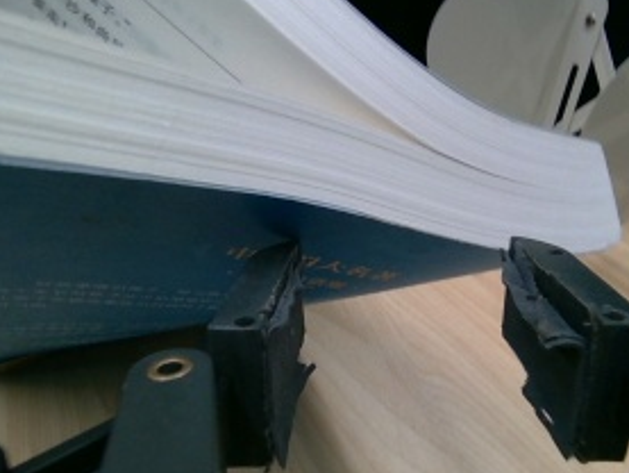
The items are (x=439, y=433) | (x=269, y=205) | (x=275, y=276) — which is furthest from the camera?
(x=439, y=433)

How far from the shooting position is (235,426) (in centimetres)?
7.6

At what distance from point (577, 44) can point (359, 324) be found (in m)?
0.274

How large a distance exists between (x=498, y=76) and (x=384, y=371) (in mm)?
240

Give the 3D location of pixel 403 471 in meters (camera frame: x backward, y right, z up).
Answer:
(-0.218, 0.040, -0.106)

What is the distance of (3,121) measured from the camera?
0.088 metres

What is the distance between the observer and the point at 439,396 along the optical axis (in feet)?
0.825

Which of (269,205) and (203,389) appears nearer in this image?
(203,389)

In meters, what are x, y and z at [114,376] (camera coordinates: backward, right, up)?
(-0.261, -0.101, -0.071)

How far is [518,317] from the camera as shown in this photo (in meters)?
0.089

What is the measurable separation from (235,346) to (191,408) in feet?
0.040

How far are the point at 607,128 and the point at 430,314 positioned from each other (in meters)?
0.155

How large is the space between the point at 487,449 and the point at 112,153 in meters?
0.214

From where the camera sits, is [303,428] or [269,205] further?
[303,428]

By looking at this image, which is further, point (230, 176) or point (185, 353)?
point (230, 176)

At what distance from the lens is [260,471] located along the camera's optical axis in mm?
219

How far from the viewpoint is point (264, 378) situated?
7.3 centimetres

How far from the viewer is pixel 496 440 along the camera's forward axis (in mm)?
231

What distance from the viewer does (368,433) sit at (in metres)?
0.235

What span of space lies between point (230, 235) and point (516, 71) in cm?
33.9

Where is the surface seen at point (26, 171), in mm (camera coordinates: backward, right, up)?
(-90, -49, 11)

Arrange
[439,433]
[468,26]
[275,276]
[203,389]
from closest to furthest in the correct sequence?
[203,389] < [275,276] < [439,433] < [468,26]

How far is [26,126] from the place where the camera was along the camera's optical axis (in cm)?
8.9
